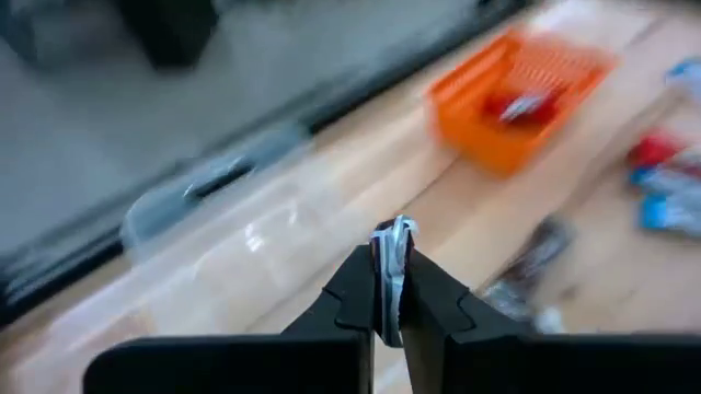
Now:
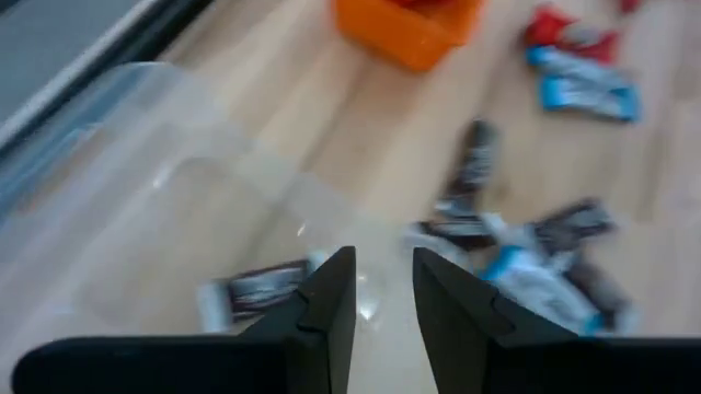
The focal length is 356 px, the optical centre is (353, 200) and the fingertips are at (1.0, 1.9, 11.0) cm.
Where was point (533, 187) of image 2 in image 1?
[613, 299]
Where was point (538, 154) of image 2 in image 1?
[625, 270]
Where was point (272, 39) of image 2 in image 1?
[384, 140]
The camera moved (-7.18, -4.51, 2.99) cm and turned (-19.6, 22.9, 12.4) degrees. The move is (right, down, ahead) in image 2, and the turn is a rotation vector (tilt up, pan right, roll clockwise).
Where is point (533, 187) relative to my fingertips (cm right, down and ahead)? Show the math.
Same point in image 1: (613, 299)
Lens distortion: small
With the camera's turn undone = (613, 299) rotated by (19.6, -22.9, -12.4) degrees = (435, 134)
Parallax in x = 435 - 533 = -98 px
Pixels from centre = 435 - 353 = 82 px
Depth = (focal length * move right - pixels from centre * move ahead) / parallax = (356 * (-7.18) - 82 * 2.99) / (-98) = (-2556.08 - 245.18) / (-98) = -2801.26 / (-98) = 28.6 cm
Right of the camera = (x - centre x) * depth / focal length = (533 - 353) * 28.6 / 356 = 14.5 cm
Down from the camera = (y - centre y) * depth / focal length = (187 - 200) * 28.6 / 356 = -1.0 cm
Offset = (right, down, depth) - fingertips = (14.5, -1.0, 28.6) - (1.0, 1.9, 11.0) = (13.5, -2.9, 17.6) cm
Is that point where the fingertips would close? no
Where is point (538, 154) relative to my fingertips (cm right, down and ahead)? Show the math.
Same point in image 1: (625, 270)
Lens distortion: small
With the camera's turn undone = (625, 270) rotated by (19.6, -22.9, -12.4) degrees = (442, 108)
Parallax in x = 442 - 538 = -96 px
Pixels from centre = 442 - 353 = 89 px
Depth = (focal length * move right - pixels from centre * move ahead) / parallax = (356 * (-7.18) - 89 * 2.99) / (-96) = (-2556.08 - 266.11) / (-96) = -2822.19 / (-96) = 29.4 cm
Right of the camera = (x - centre x) * depth / focal length = (538 - 353) * 29.4 / 356 = 15.3 cm
Down from the camera = (y - centre y) * depth / focal length = (154 - 200) * 29.4 / 356 = -3.8 cm
Offset = (right, down, depth) - fingertips = (15.3, -3.8, 29.4) - (1.0, 1.9, 11.0) = (14.3, -5.7, 18.4) cm
Is that point where the fingertips would close? no
